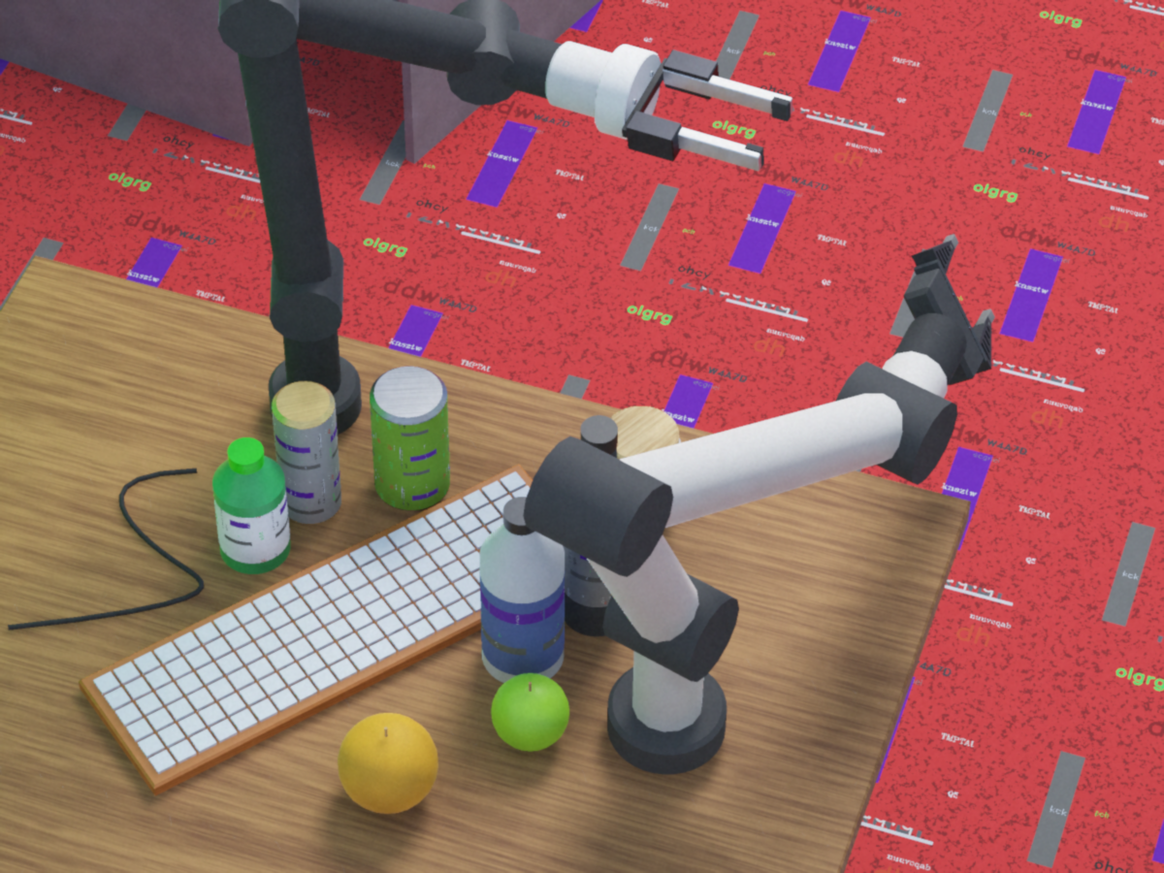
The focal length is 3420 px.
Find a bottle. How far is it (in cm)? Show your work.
Location: (521, 598)
Edges: (480, 589), (564, 589)
Span in pixels = 564 - 480 = 84 px
Actual span ~ 6.8 cm
Distance from the camera = focal length * actual span / span in pixels = 3420 * 6.8 / 84 = 276.9 cm
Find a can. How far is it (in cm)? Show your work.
Location: (307, 451)
Edges: (277, 455), (338, 450)
Span in pixels = sqrt((338 - 277)**2 + (455 - 450)**2) = 61 px
Actual span ~ 5.2 cm
Distance from the camera = focal length * actual span / span in pixels = 3420 * 5.2 / 61 = 291.5 cm
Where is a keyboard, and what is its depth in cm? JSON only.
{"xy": [303, 640], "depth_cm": 285.2}
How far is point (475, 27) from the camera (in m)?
2.86
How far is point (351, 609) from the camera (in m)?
2.87
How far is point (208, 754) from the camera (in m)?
2.78
